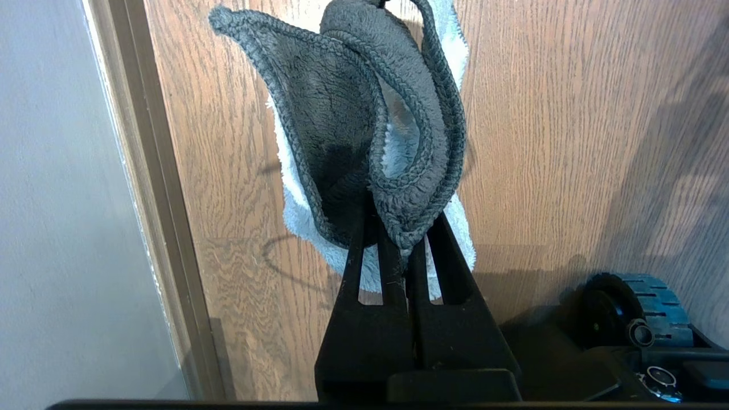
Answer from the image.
Prompt: How far does pixel (239, 280) lie from the point of view of this shot? (in inches) Reply in plain English.
Response: About 22.1 inches from the camera.

Prompt: Which sits in front relative to the camera, pixel (19, 50) or pixel (580, 234)? Reply in plain English.
Response: Pixel (19, 50) is closest.

Prompt: Next: depth of pixel (188, 370) minus depth of pixel (58, 24). (in inches) Reply in plain English.
Response: Depth difference is 9.2 inches.

Prompt: Where along the depth axis is pixel (519, 270), counting from the camera? (in inches) Reply in plain English.
Response: It's roughly 21.3 inches from the lens.

Prompt: What's the spatial distance between pixel (188, 370) and pixel (19, 50)? (in inches) Reply in plain English.
Response: 17.8 inches

Prompt: Please estimate how far pixel (519, 270) lies from pixel (239, 280). (in inches) Reply in plain English.
Response: 16.4 inches

Prompt: How far is pixel (543, 255) from where the picture was taken? (in inches) Reply in plain English.
Response: It's 20.9 inches away.

Prompt: Report the point-to-point distance between pixel (58, 24) and pixel (543, 255). (in inches) Reply in plain English.
Response: That's roughly 23.9 inches.

